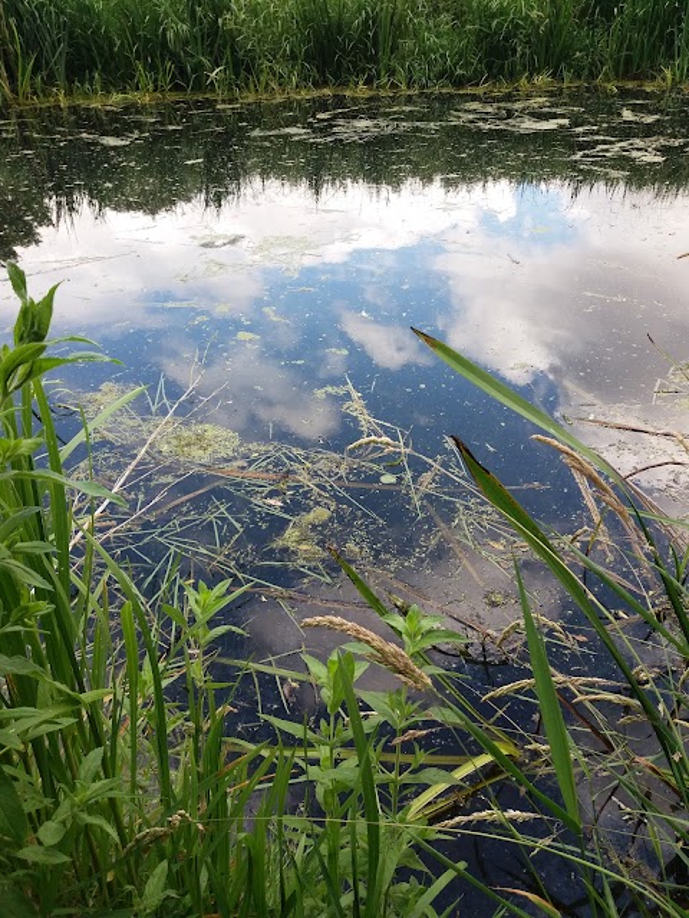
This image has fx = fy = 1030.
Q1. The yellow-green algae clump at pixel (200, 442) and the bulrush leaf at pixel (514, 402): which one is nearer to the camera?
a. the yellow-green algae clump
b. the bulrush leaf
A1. b

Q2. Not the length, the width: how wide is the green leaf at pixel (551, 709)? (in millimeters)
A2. 24 mm

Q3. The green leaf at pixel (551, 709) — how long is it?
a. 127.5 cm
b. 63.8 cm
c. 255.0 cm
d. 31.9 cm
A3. d

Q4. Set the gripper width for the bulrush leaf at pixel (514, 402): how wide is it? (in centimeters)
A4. 1.9 cm

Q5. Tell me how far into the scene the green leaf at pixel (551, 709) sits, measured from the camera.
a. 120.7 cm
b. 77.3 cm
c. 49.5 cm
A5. a

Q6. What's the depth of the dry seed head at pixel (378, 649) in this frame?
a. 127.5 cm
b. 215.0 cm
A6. a

